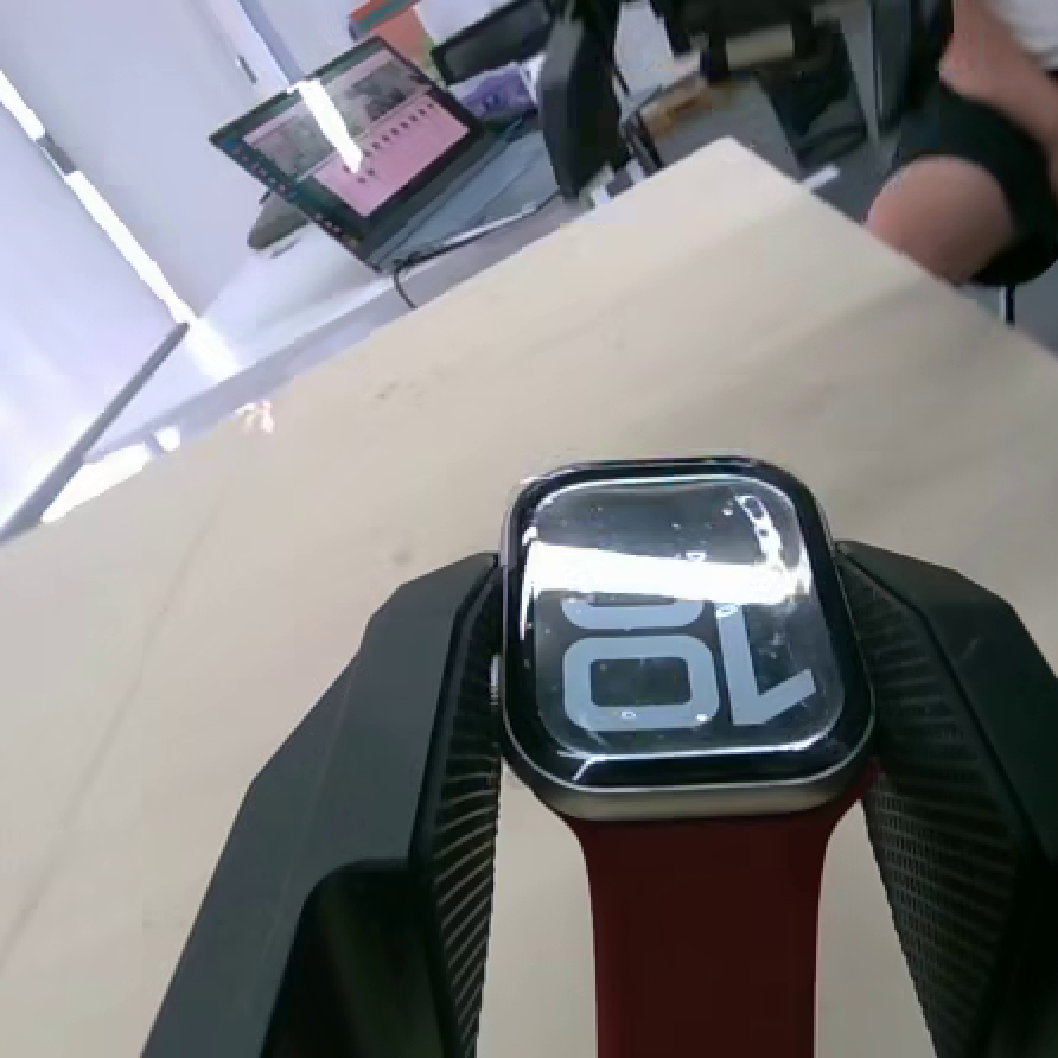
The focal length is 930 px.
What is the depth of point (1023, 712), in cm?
6.7
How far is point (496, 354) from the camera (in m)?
0.496
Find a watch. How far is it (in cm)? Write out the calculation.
Pixel: (684, 691)
Edge pixels: (506, 757), (867, 757)
Apparent size = 867 - 506 = 361 px
Actual size: about 3.1 cm
Depth = focal length * actual size / apparent size = 930 * 3.1 / 361 = 8.0 cm
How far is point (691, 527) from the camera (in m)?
0.099
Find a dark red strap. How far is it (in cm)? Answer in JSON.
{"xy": [705, 904], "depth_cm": 8.3}
